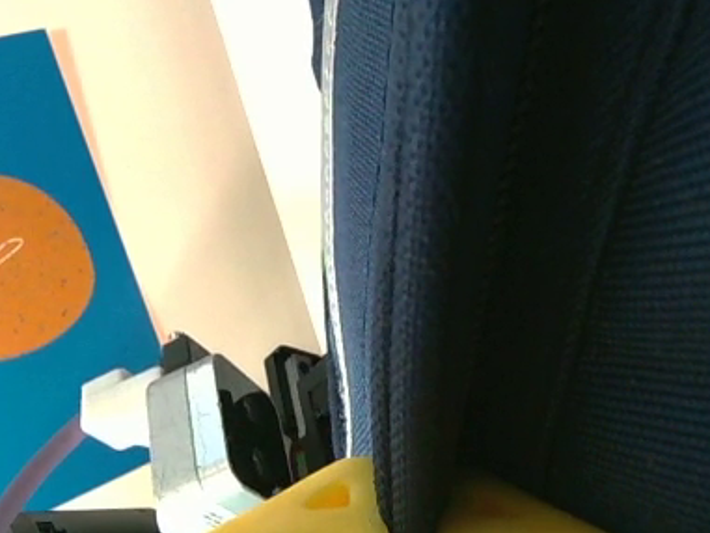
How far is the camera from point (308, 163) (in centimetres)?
58.8

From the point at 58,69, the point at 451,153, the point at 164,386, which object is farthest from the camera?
the point at 58,69

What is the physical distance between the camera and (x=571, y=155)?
6.5 cm

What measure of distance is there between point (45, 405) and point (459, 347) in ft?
2.26

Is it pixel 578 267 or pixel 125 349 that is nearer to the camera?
pixel 578 267

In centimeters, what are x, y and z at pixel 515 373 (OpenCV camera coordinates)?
(1.7, 1.1, 7.6)

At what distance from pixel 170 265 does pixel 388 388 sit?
68.0 cm

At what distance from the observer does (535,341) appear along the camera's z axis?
0.07 m

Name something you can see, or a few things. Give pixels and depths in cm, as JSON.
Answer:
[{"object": "backpack", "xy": [709, 168], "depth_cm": 5.8}]

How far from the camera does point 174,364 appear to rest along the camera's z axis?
224 mm

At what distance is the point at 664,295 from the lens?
0.210 feet

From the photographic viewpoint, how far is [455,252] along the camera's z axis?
6.4cm

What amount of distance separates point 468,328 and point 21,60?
68.5 cm

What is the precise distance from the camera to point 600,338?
0.227ft

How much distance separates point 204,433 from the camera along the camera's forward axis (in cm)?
21.0

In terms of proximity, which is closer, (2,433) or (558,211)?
(558,211)

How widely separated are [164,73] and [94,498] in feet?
1.34

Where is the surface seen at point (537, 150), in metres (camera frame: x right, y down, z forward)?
(0.017, -0.011, 0.065)
